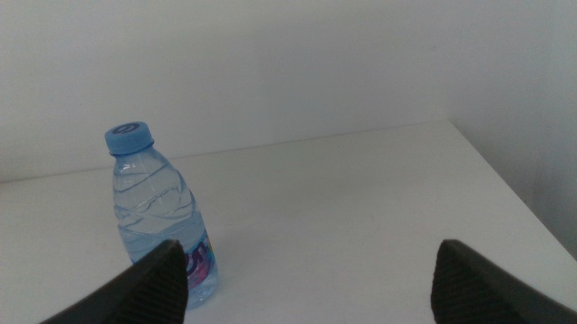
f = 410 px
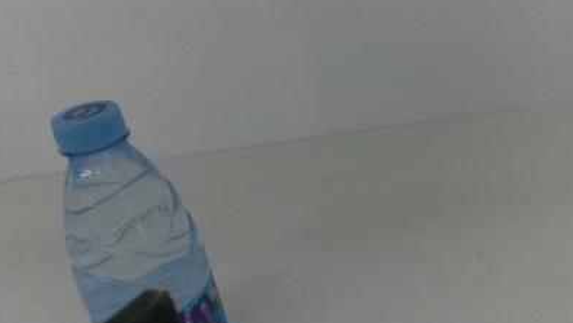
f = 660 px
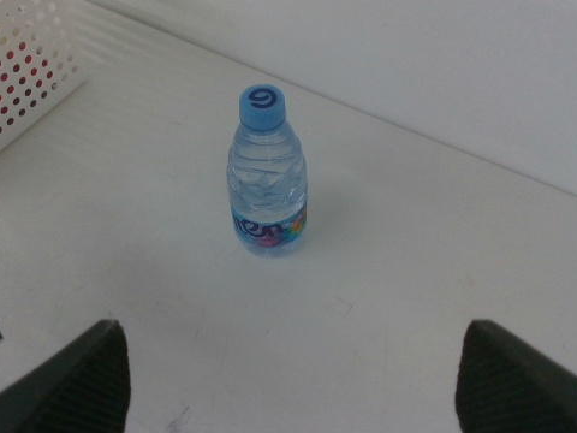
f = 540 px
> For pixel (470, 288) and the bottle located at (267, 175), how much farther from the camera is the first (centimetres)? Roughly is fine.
7 centimeters.
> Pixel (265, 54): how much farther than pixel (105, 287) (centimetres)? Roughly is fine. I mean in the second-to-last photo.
28 centimeters.
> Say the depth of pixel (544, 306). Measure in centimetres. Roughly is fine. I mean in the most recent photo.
46 centimeters.
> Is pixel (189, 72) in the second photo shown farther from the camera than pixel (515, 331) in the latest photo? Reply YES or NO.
YES.
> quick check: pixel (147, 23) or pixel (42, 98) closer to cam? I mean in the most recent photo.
Pixel (42, 98).
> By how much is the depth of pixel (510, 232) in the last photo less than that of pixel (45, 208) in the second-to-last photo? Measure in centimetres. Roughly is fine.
12 centimeters.
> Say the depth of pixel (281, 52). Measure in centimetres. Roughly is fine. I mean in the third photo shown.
59 centimeters.
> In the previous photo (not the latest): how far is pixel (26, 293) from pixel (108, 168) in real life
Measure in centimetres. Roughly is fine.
22 centimeters.
